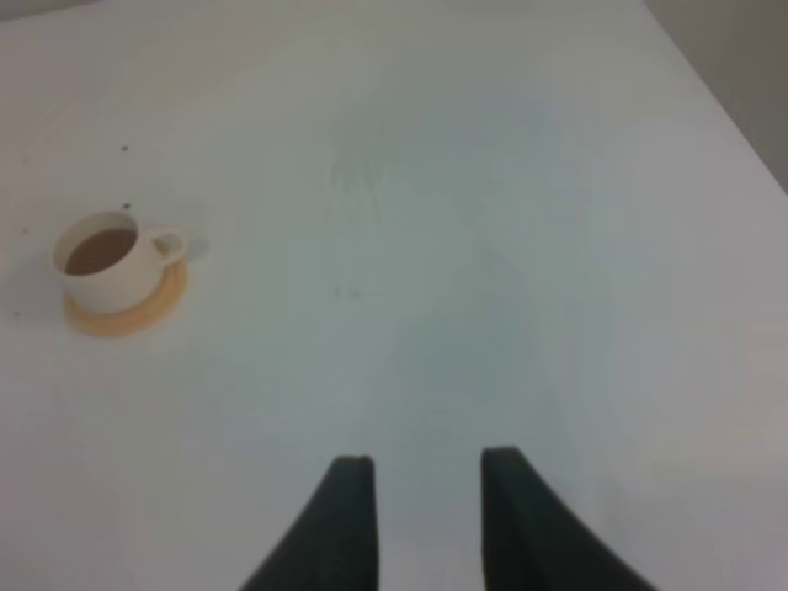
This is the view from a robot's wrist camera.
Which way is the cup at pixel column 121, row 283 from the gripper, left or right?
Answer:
left
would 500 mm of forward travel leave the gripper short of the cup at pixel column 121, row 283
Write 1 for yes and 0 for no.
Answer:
0
